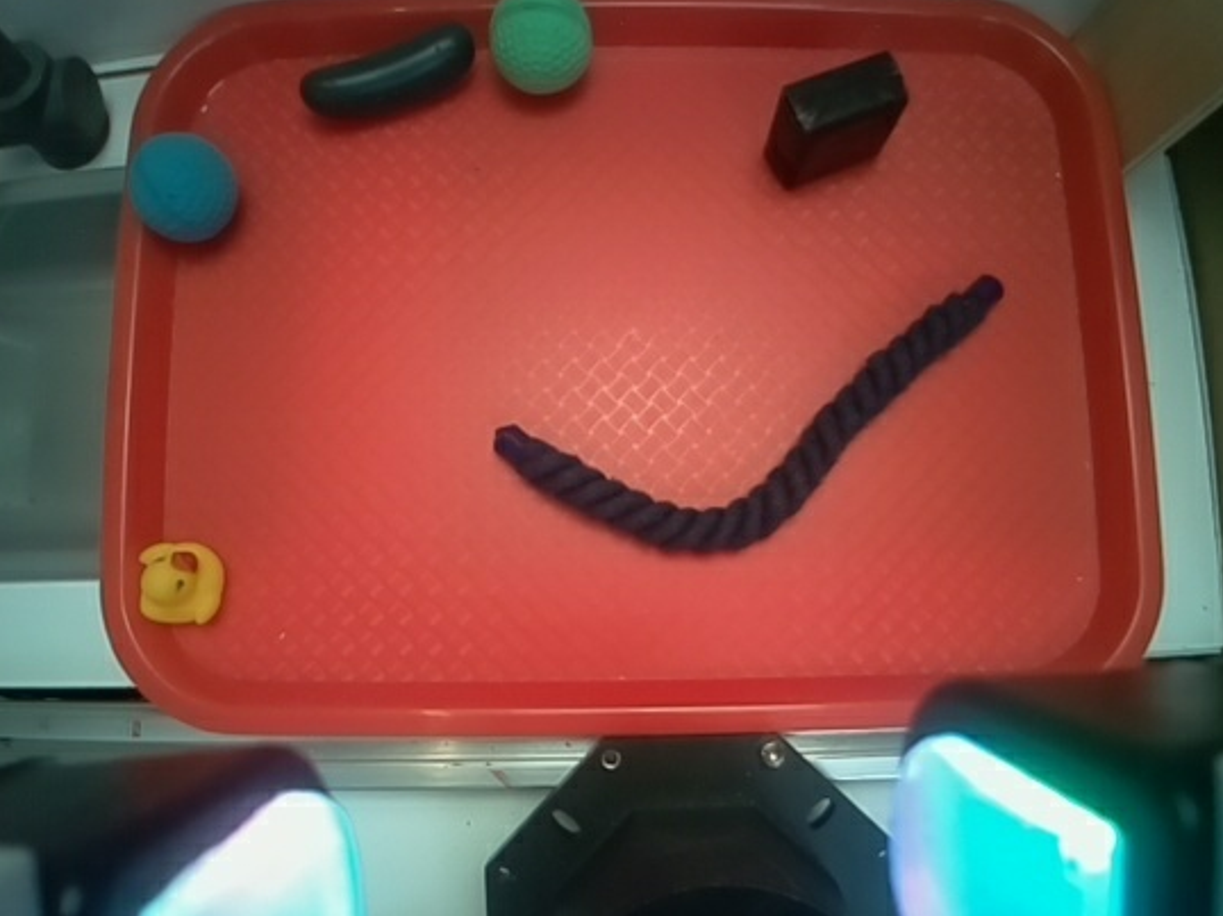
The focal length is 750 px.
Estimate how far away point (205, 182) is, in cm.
27.8
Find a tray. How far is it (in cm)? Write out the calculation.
Position in the image: (624, 653)
Opposite edges: (112, 366), (1139, 353)
Span in pixels = sqrt((1139 - 112)**2 + (366 - 353)**2) = 1027 px
Real span ~ 40.7 cm
Distance = focal length * real span / span in pixels = 750 * 40.7 / 1027 = 29.7 cm
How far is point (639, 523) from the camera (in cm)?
28.5
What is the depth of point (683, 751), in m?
0.27
